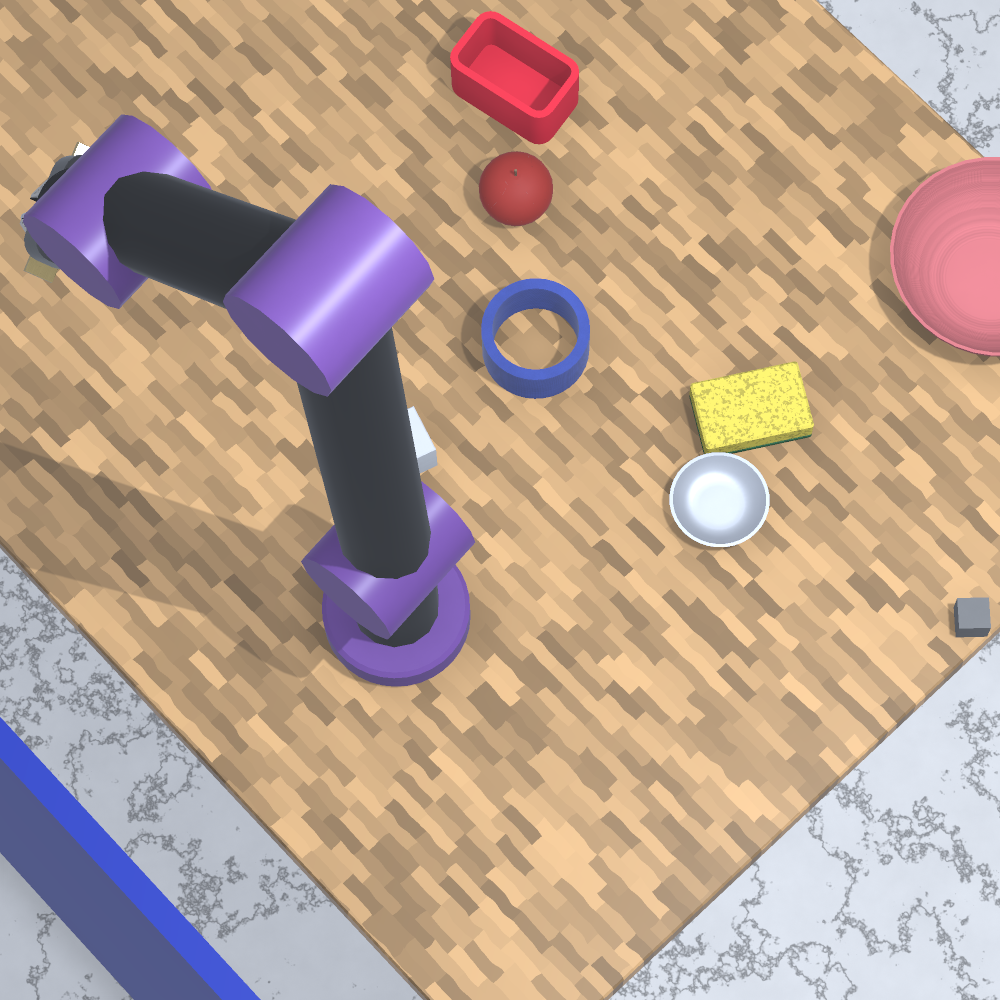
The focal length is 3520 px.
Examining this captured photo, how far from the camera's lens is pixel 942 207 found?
10.279 feet

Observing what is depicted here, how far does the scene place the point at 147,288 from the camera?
10.316ft

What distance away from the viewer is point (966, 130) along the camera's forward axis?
3965mm

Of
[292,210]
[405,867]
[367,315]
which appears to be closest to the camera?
[367,315]

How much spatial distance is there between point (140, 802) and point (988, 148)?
119.7 cm

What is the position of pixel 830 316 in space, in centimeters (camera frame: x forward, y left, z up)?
(312.8, -29.4, 16.3)

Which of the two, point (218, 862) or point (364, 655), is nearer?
point (364, 655)

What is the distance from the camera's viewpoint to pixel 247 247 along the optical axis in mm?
2382

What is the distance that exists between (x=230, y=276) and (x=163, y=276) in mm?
104

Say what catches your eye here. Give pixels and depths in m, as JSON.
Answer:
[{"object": "sponge", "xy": [751, 409], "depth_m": 3.071}]

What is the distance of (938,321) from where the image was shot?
3106 mm

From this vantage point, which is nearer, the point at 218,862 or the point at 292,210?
the point at 292,210

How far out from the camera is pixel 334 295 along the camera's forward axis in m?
2.316

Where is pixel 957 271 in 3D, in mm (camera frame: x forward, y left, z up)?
(3136, -408, 204)

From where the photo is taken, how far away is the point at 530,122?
3.144m

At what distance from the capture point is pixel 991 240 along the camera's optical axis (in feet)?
10.319

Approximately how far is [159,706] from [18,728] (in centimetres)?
77.1

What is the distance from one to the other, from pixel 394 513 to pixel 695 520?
17.86 inches
